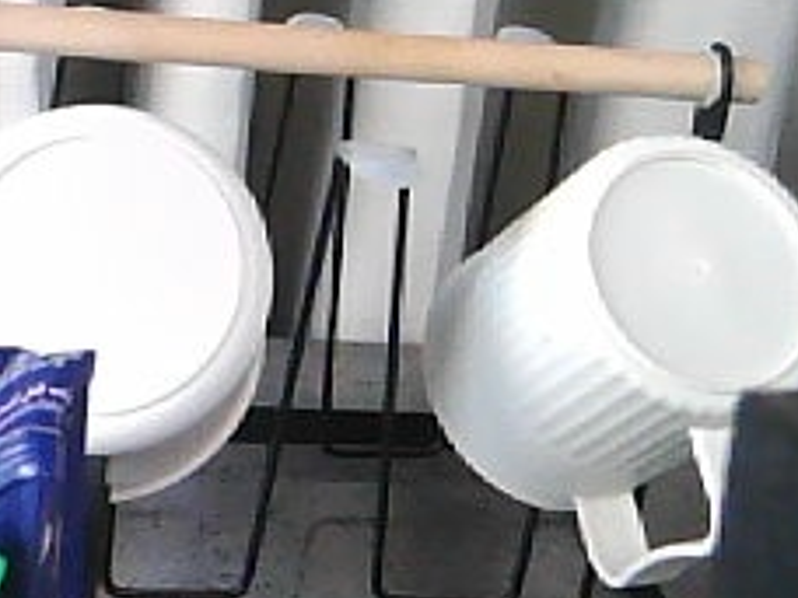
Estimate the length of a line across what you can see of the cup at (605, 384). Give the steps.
True span ~ 11.6 cm
Edge pixels: (511, 495), (776, 184)
Apparent span = sqrt((776 - 511)**2 + (495 - 184)**2) = 409 px
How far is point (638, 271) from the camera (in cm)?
43.1
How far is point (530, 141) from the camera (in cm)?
66.2
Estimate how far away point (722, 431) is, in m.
0.42
